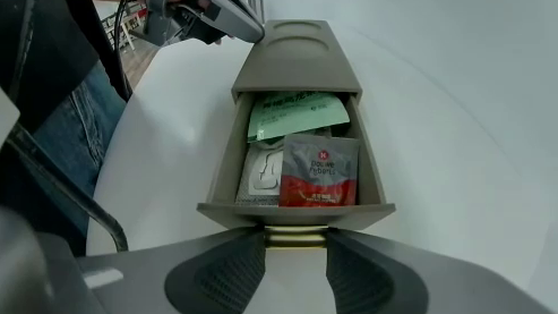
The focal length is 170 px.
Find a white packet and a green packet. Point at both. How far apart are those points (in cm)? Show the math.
White packet: pixel (263, 174), depth ≈ 13.6 cm
Green packet: pixel (293, 115), depth ≈ 14.5 cm
Difference across the image ≈ 5.5 cm
Depth difference = 14.5 − 13.6 = 0.9 cm
Straight-line distance = √(difference across the image² + depth difference²) = √(5.5² + 0.9²) = 5.6 cm
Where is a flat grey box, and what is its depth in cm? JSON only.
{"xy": [298, 58], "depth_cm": 18.0}
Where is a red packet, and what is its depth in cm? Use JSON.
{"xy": [319, 174], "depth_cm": 13.1}
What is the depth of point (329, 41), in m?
0.219
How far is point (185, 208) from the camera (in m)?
0.146
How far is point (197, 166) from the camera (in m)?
0.175
